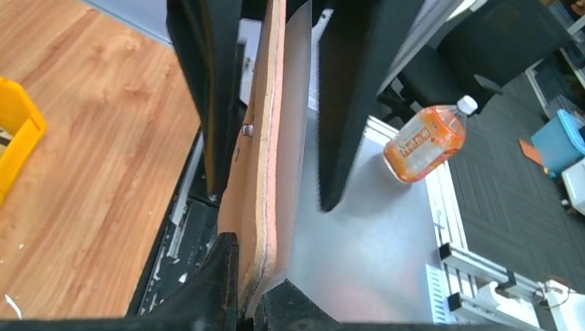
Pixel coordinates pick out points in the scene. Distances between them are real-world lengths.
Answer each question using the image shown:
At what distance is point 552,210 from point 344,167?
146.44 inches

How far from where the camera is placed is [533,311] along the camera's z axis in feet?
2.873

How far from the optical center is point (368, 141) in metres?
0.971

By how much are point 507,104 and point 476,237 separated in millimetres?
2156

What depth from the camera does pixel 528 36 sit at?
2358 millimetres

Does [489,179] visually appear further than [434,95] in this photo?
Yes

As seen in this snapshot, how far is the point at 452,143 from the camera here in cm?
84.8

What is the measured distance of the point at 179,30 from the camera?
0.520 feet

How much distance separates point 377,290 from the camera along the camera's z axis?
0.709 meters

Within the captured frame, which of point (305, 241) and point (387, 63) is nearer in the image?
point (387, 63)

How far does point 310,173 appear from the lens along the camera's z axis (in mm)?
800

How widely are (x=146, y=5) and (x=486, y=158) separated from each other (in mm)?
3008

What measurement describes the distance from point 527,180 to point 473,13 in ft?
4.862

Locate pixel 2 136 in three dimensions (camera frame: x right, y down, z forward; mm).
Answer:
(-365, -38, 513)

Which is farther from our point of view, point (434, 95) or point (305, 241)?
point (434, 95)

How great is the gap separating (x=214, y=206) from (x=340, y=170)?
52.1 centimetres

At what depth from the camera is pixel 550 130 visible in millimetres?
3869

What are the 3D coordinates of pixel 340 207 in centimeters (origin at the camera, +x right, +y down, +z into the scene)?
(8.4, 7.6, 78.6)

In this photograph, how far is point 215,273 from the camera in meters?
0.102

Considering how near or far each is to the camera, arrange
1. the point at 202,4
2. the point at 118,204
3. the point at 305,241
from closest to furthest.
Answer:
the point at 202,4 → the point at 118,204 → the point at 305,241

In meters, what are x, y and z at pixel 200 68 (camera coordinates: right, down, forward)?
(-0.033, -0.034, 0.153)

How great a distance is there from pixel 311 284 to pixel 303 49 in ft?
1.784

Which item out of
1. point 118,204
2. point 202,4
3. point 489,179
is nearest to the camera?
point 202,4
